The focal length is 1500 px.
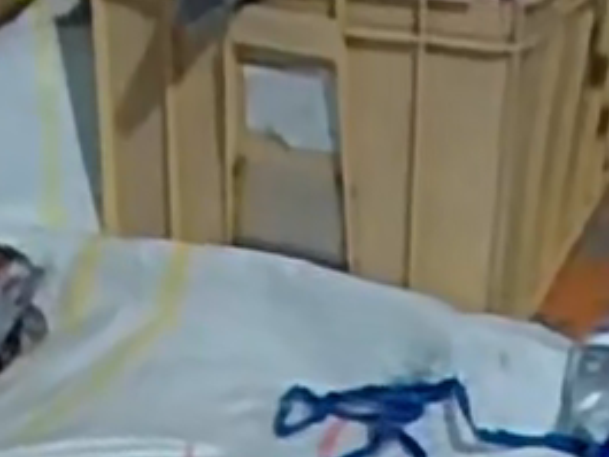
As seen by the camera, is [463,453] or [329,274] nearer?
[463,453]

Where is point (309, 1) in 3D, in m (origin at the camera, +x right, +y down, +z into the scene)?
(0.004, -0.189, 1.242)

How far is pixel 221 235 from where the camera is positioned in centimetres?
139.4

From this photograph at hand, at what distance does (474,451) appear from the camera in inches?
47.50

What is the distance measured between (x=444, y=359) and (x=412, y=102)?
23.9 cm

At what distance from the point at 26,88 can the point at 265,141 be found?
9.87 inches

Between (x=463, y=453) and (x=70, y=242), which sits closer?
(x=463, y=453)

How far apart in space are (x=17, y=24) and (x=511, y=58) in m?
0.484

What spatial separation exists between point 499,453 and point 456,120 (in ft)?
1.084

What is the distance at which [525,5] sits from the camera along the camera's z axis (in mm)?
1210

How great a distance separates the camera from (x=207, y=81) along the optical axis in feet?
4.325

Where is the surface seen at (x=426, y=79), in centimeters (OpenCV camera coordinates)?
(10.6, -13.0, 130.3)

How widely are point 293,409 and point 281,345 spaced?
0.385 ft

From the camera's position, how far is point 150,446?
4.148 ft

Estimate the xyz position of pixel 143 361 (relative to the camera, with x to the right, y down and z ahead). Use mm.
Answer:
(-143, 118, 1345)

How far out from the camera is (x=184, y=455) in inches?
49.48

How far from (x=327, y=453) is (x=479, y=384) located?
0.139 metres

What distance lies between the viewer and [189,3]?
1.273 meters

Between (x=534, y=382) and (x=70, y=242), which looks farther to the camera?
(x=70, y=242)

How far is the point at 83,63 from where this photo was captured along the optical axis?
140.6 cm

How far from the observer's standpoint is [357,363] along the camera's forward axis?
1.326 meters
